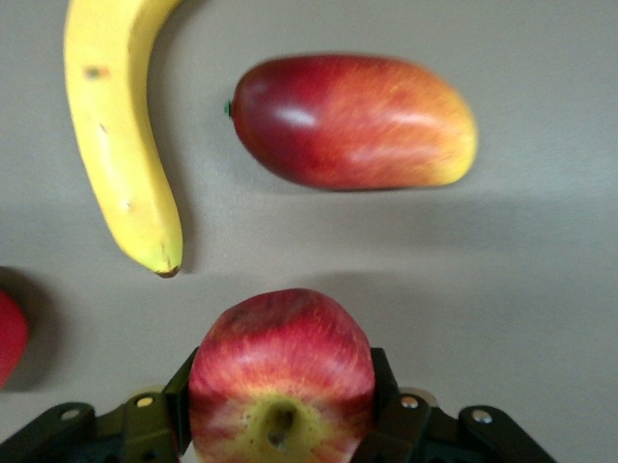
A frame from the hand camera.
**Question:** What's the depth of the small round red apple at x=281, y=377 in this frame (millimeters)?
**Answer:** 117 millimeters

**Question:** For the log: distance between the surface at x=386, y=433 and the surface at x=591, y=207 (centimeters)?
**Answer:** 20.5 centimeters

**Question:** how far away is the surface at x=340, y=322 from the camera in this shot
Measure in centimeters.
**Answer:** 13.4 centimeters

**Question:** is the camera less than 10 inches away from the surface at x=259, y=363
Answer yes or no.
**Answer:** Yes

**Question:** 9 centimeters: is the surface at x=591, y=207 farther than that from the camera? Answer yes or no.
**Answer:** Yes

